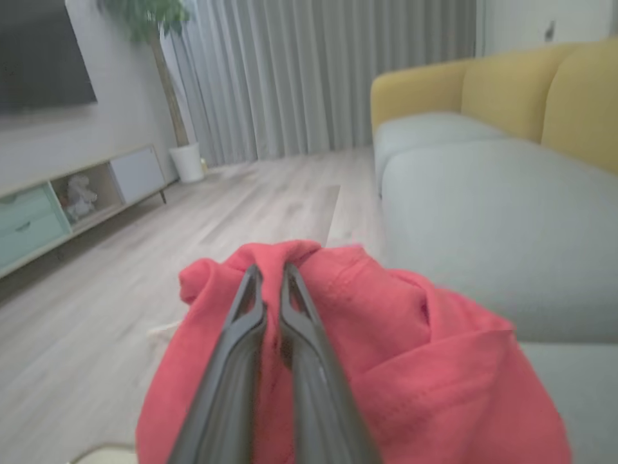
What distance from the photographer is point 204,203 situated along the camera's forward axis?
244.0 cm

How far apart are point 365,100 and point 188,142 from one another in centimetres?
189.7

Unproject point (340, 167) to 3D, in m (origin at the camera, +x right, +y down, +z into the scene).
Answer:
(0.268, -0.570, 2.873)

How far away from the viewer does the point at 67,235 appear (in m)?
1.66

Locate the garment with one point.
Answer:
[373,348]

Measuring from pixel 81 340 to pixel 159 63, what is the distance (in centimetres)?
273.1

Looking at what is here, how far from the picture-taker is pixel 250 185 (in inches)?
107.76

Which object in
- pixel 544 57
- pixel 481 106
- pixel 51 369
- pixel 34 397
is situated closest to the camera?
pixel 34 397

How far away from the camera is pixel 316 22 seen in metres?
3.18

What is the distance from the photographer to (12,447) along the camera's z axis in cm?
65.6

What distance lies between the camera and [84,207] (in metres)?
1.97

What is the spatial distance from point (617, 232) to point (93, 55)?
10.287 ft

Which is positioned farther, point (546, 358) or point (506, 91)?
point (506, 91)

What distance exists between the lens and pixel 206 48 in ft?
11.15

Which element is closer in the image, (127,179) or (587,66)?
(587,66)

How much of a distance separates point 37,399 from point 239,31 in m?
3.61

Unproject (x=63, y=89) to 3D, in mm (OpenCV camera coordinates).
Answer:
(-1643, -968, 1927)

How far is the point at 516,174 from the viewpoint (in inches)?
34.29
